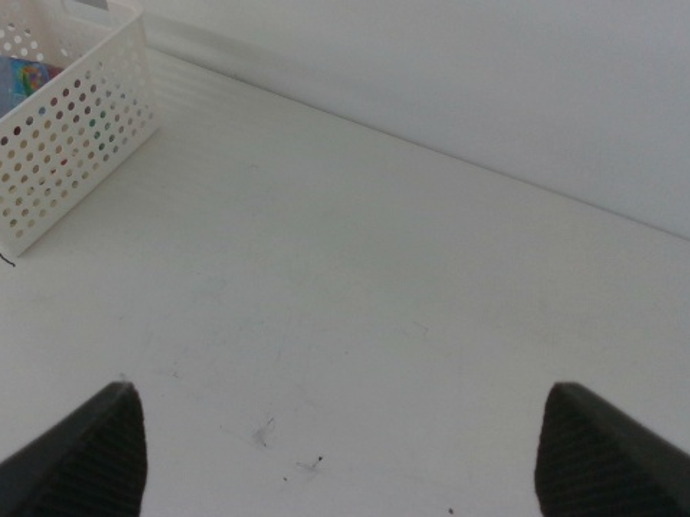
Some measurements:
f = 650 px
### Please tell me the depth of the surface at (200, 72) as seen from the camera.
81.0 centimeters

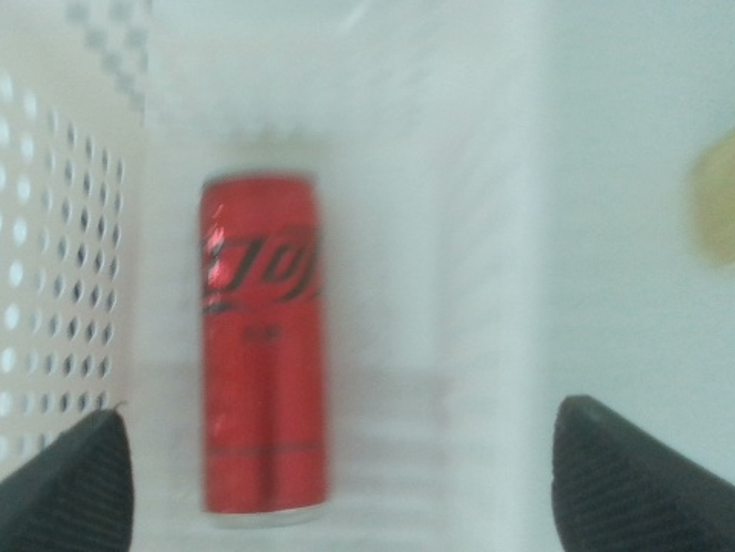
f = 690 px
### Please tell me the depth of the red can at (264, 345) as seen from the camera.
26.3 centimeters

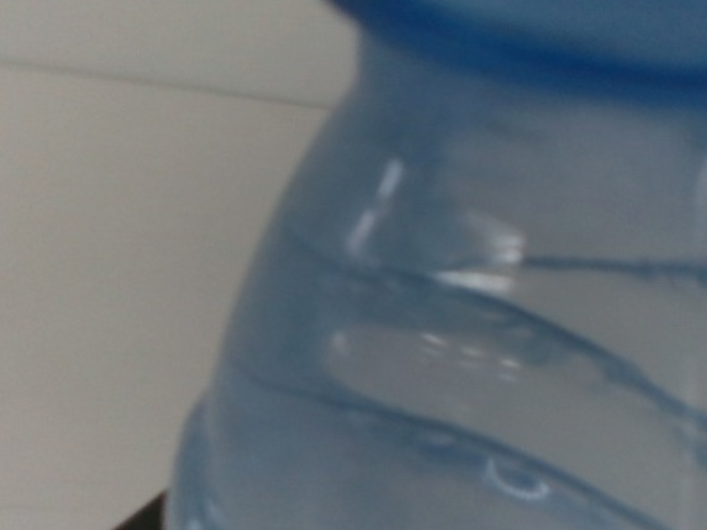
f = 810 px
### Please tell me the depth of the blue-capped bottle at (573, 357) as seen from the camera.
25.1 centimeters

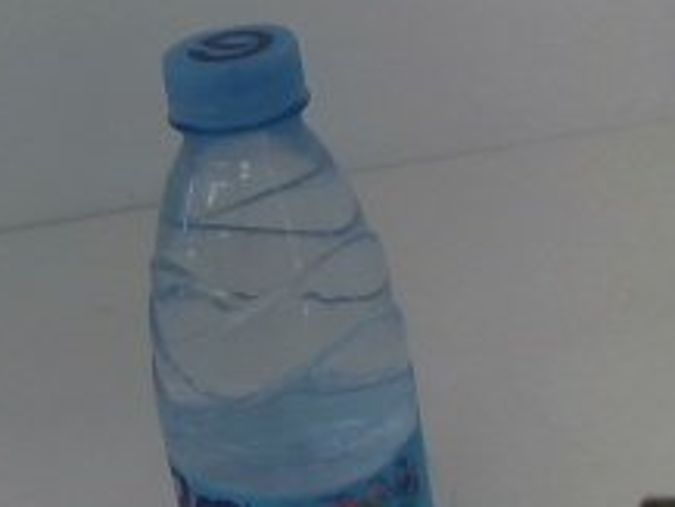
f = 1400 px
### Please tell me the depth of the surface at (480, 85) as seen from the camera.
65.2 centimeters

